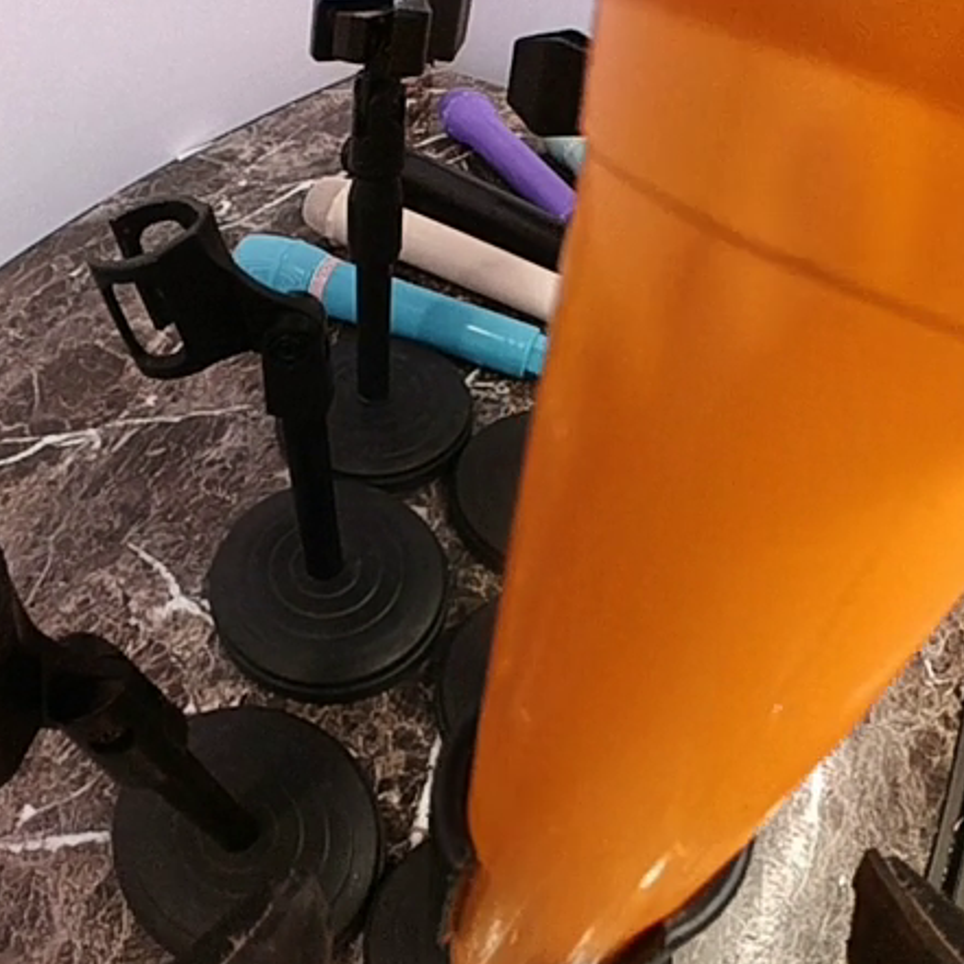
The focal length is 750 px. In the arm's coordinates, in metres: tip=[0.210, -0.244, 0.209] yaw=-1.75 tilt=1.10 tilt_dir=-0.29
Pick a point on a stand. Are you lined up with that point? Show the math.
Stand: at (324, 586)
Where the gripper would land if it went straight down: (589, 912)
Offset right in the picture ≈ -0.079 m
Offset up in the picture ≈ 0.156 m
Picture right, in the arm's axes = (cos(yaw), sin(yaw)) = (cos(-1.75), sin(-1.75)) = (-0.178, -0.984)
Picture up, in the arm's axes = (-sin(yaw), cos(yaw)) = (0.984, -0.178)
Move = offset right · picture right + offset up · picture up = -0.079 · (-0.178, -0.984) + 0.156 · (0.984, -0.178) = (0.168, 0.050) m
Target = tip + move = (0.210, -0.244) + (0.168, 0.050) = (0.378, -0.194) m
Distance to move = √(0.168² + 0.050²) = 0.175 m
Lined up (within 0.02 m)? 0.175 ≥ 0.02, so no
